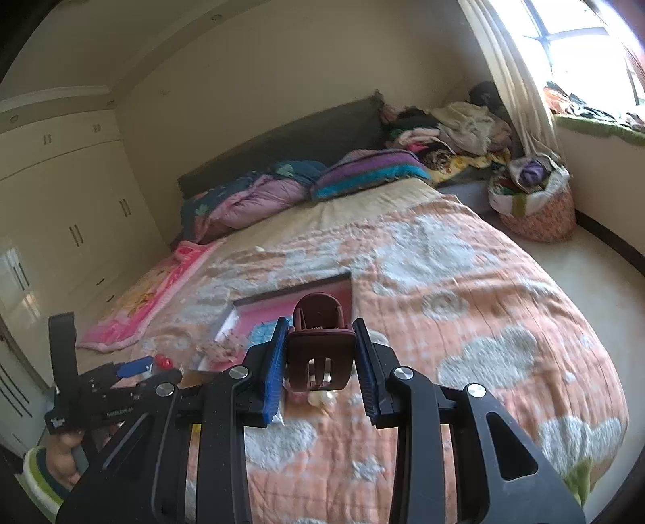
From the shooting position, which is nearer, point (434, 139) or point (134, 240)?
point (434, 139)

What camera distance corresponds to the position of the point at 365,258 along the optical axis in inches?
23.61

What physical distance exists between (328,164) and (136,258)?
2.334 metres

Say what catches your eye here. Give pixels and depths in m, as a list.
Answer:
- maroon clip (318, 346): 0.097 m

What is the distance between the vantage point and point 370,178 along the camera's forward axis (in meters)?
1.209

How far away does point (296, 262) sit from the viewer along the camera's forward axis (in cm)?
73.3

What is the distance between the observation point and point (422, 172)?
1178 mm

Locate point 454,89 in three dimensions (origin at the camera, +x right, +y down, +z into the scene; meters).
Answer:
(1.201, -1.568, 1.556)

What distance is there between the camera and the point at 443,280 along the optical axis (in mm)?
411

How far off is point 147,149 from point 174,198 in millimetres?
771

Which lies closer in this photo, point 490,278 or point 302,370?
point 302,370

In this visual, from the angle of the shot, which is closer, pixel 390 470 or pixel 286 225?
pixel 390 470

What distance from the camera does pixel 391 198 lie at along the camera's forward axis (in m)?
0.987

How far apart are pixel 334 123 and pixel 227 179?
112.5cm

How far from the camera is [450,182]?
140.2 centimetres

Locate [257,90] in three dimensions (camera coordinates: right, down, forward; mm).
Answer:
(-622, -1711, 1933)

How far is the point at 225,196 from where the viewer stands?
4.700ft

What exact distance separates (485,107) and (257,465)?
2.191m
